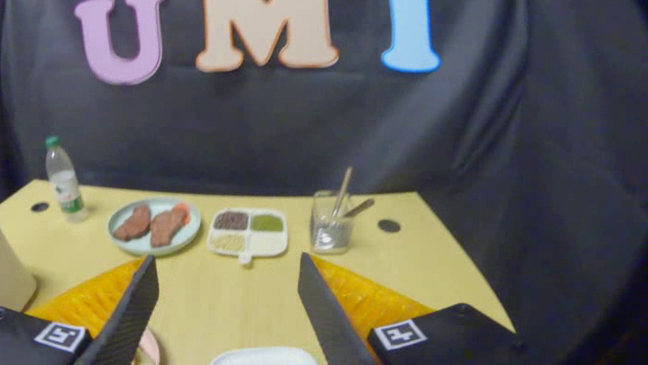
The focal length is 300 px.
What's the z-distance of the spot at column 182, row 325 from the camera in m?
0.377 meters.

How far are the spot at column 179, row 347 and the spot at column 182, row 325 from each other in m?
0.050 meters.

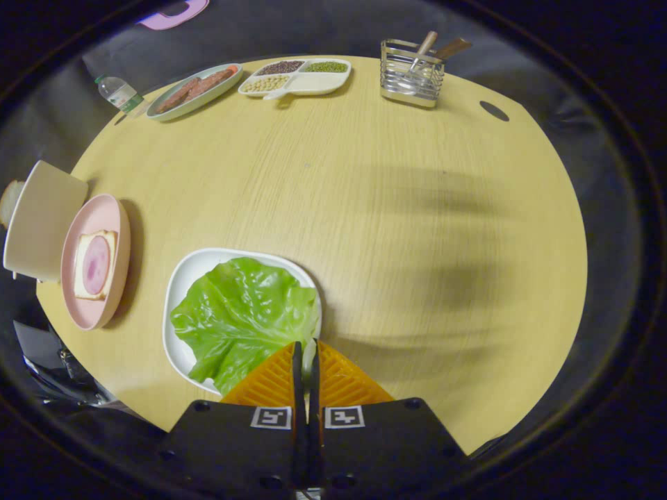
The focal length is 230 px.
What's the z-distance of the green lettuce leaf @ column 240, row 319 from the camera in m?
0.153 meters.

How far are the green lettuce leaf @ column 240, row 319 and the white plate @ column 185, row 278 from each other in m?
0.078 meters.

